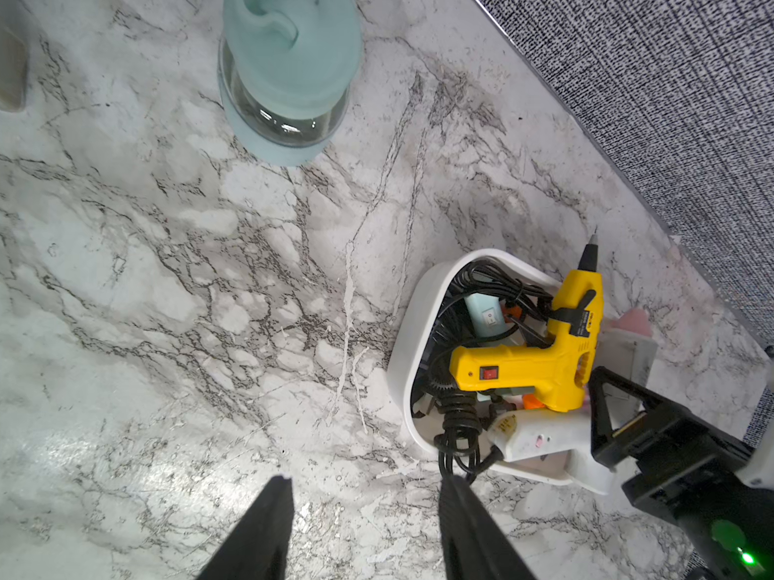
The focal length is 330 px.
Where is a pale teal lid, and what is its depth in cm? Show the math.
Position in the image: (295, 44)
Edges: (234, 59), (359, 59)
Size in the image = 359 - 234 = 125 px
Physical size ≈ 6.1 cm
Distance from the camera = focal length * physical size / size in the image = 330 * 6.1 / 125 = 16.1 cm
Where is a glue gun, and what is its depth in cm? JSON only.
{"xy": [553, 368], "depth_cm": 25.3}
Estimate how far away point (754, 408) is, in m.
0.55
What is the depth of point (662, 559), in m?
0.52
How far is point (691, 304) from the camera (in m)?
0.46
